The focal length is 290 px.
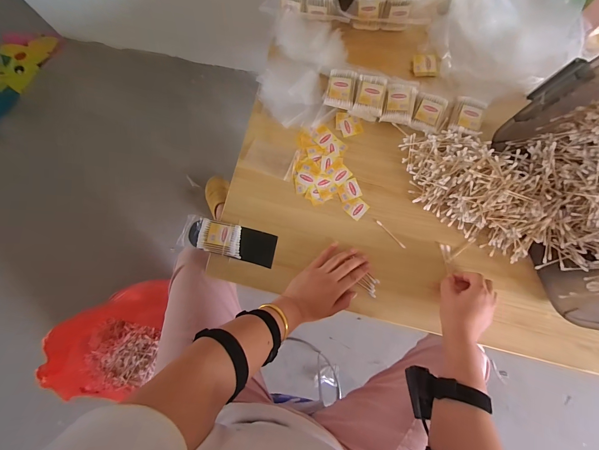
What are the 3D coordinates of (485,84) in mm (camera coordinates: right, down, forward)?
(364, -274, 559)

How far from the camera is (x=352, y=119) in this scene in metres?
0.581

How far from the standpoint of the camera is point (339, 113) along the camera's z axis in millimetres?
580

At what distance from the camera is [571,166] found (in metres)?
0.485

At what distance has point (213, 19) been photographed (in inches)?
49.27

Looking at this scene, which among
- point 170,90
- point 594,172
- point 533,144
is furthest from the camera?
point 170,90

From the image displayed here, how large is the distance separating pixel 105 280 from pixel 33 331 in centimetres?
21.1

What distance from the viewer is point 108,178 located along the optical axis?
0.868 m

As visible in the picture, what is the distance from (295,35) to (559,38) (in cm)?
51.3

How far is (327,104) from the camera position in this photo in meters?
0.568

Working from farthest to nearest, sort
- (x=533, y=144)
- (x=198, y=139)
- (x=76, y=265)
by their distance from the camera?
1. (x=198, y=139)
2. (x=76, y=265)
3. (x=533, y=144)

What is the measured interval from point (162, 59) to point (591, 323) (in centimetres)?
137.4

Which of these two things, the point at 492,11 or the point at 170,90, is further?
the point at 170,90

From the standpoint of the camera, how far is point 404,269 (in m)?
0.530

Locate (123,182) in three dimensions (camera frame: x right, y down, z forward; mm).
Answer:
(-573, -137, 932)

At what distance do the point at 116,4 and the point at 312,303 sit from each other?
4.870 feet

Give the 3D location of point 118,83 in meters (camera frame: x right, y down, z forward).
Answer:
(-0.605, -0.473, 0.955)

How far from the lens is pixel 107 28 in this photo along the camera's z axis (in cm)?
122.1

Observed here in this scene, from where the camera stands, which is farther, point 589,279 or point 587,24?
point 587,24

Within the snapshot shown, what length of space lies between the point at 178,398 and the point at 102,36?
155.9cm

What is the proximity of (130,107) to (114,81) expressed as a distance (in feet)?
0.279

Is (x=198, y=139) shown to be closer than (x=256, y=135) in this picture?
No

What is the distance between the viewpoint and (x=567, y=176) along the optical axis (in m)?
0.488
